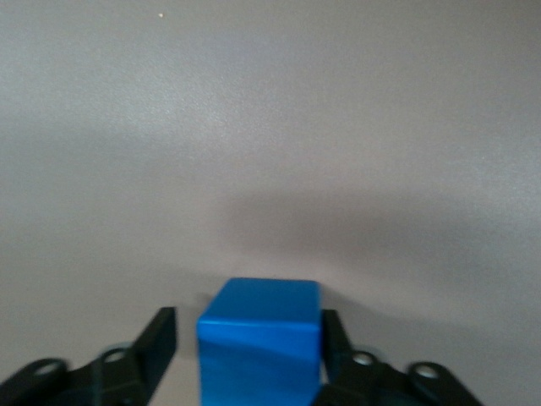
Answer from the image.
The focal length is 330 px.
Which has the larger distance to the camera, the blue block or the surface at (454,198)?
It would be the surface at (454,198).
